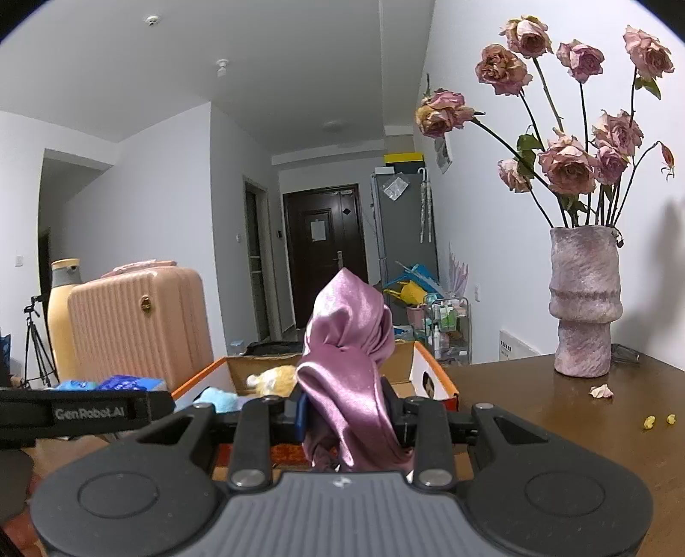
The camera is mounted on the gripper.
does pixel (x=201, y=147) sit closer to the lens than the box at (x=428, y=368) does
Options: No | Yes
No
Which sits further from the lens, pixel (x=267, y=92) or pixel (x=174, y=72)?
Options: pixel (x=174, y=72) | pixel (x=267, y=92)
pixel (x=267, y=92)
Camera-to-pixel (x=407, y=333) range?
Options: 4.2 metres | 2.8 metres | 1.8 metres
2.8 metres
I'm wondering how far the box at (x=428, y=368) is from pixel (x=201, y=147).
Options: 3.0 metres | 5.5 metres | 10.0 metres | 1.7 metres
3.0 metres
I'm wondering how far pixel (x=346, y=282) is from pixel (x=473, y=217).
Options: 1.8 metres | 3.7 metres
1.8 metres
